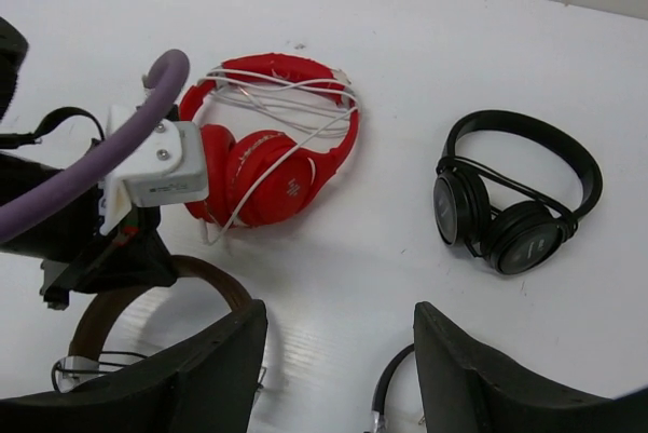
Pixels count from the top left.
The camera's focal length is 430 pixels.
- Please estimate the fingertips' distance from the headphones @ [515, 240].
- ~9.7 in.
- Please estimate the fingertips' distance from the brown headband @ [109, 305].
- ~10.8 in.
